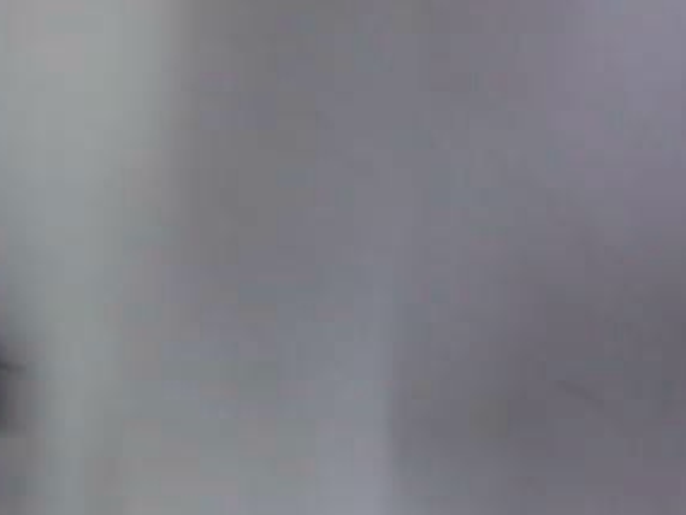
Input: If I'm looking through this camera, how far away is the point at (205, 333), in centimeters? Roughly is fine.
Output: 13
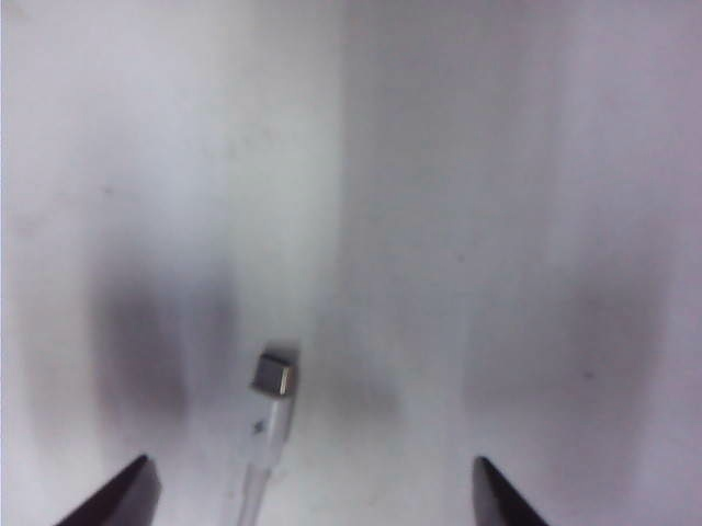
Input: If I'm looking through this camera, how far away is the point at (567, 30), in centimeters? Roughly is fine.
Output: 10
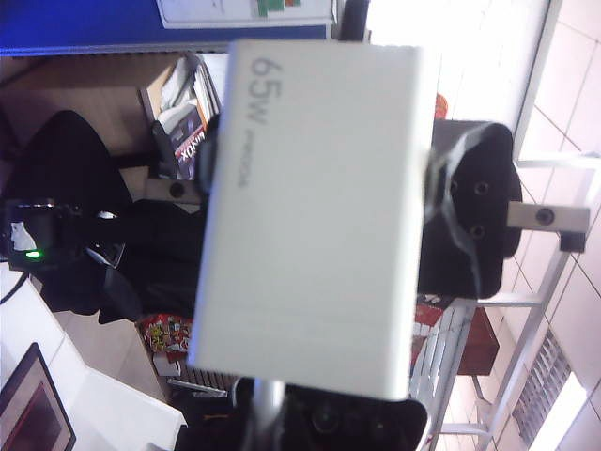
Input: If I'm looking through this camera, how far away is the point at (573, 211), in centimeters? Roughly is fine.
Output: 16
